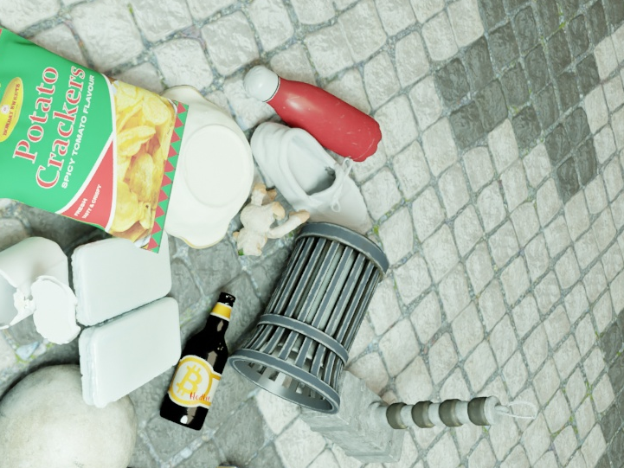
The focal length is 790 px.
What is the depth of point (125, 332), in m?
0.93
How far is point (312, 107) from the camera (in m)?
1.11
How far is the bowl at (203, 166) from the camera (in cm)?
104.1
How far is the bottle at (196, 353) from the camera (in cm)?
105.6
